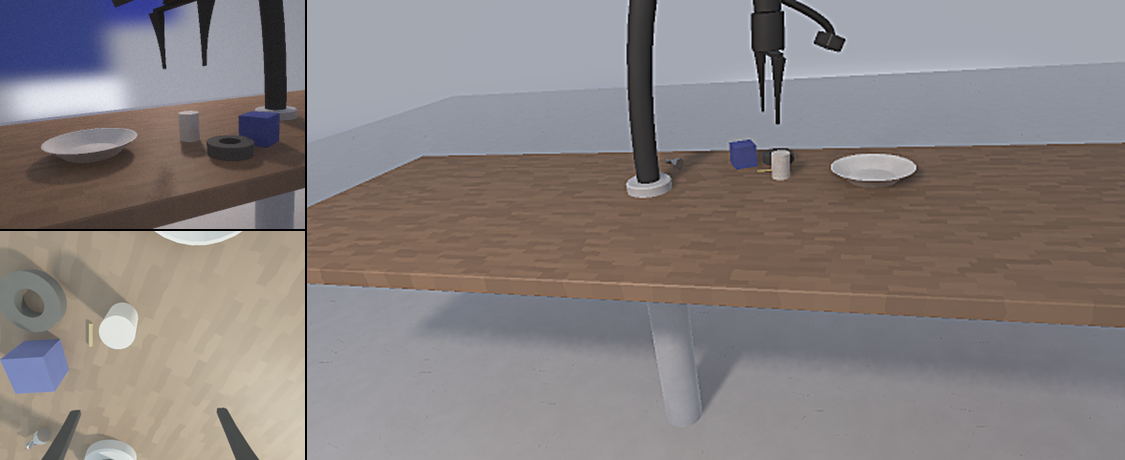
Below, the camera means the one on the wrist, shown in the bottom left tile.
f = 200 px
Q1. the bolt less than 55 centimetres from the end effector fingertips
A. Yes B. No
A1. A

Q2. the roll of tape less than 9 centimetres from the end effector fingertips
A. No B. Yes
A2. A

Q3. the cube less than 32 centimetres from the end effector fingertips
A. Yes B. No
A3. A

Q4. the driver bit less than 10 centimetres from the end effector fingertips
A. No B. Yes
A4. A

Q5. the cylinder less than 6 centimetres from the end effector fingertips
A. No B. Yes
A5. A

